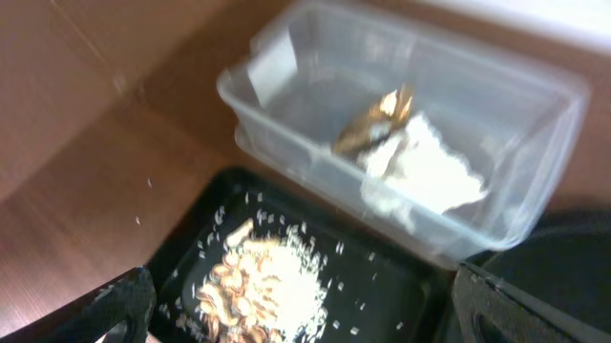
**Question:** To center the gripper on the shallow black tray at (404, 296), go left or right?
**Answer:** Right, as far as I can tell.

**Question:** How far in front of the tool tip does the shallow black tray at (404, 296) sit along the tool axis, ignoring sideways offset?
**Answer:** About 6.0 in, forward only.

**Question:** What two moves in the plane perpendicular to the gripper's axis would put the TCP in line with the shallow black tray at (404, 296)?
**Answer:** It's 3.9 in to the right and 6.9 in down in the gripper's frame.

